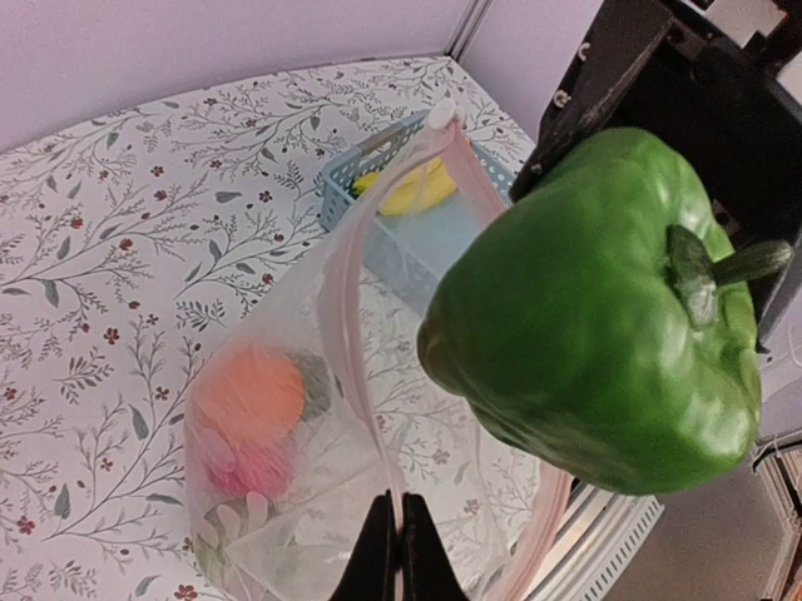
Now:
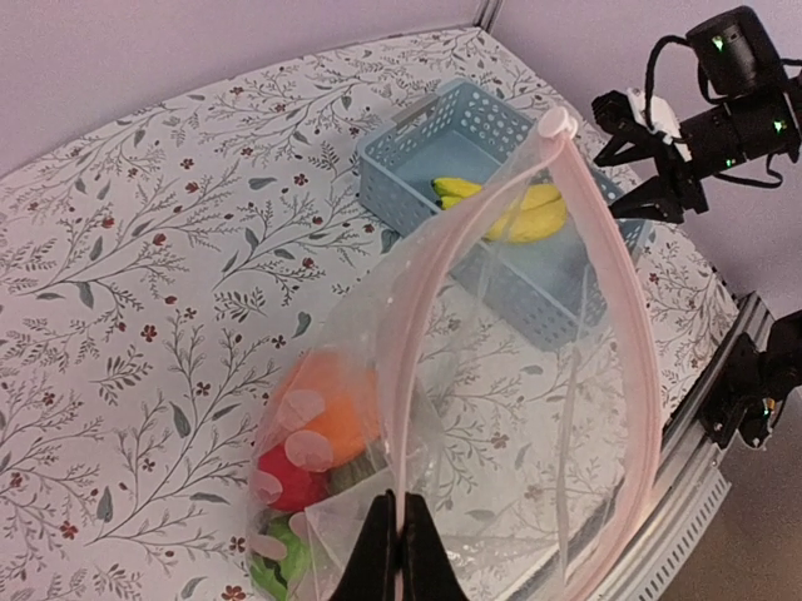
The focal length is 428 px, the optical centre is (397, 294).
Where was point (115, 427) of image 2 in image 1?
[75, 426]
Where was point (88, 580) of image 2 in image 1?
[43, 575]
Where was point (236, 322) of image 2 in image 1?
[196, 331]
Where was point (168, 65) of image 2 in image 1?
[147, 70]
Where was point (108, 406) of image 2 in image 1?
[69, 405]
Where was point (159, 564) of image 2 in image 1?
[114, 561]
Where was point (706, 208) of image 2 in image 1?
moved
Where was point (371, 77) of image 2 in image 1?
[341, 99]
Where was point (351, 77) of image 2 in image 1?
[321, 97]
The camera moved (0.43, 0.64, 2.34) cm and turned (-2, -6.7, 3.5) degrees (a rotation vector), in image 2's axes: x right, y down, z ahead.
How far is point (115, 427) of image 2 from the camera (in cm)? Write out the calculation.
Match in image 1: (75, 426)
Lens distortion: too large to triangulate
Depth ≈ 31.6 cm
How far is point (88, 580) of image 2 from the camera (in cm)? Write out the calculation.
Match in image 1: (43, 575)
Lens distortion: too large to triangulate
Depth ≈ 24.9 cm
